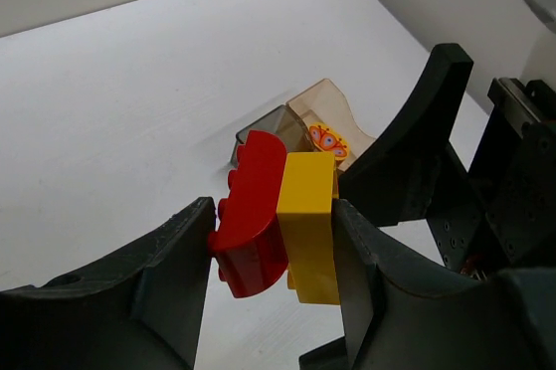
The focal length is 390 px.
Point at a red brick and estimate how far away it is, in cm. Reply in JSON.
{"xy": [252, 216], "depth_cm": 13.4}
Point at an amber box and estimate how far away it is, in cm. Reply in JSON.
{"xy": [325, 106], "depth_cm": 53.8}
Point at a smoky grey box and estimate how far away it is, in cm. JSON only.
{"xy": [285, 126], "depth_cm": 49.6}
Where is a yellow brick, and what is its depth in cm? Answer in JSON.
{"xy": [310, 223], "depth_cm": 13.4}
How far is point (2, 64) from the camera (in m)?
0.454
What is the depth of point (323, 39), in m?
0.635
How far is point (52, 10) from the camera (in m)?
0.481
